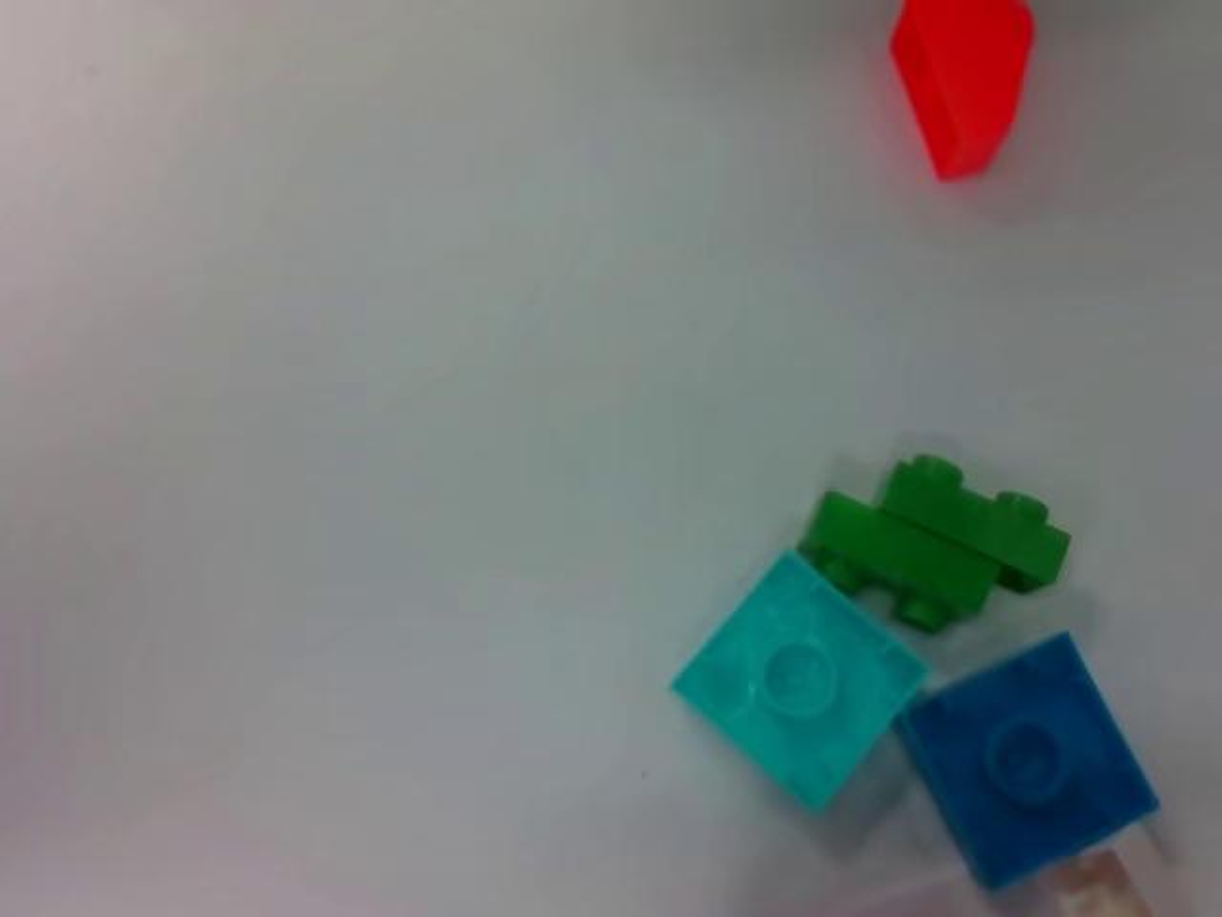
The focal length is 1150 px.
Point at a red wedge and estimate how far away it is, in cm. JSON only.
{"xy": [961, 77], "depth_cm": 21.1}
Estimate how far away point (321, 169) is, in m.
0.226
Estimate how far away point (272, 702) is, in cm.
20.3
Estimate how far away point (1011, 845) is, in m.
0.187
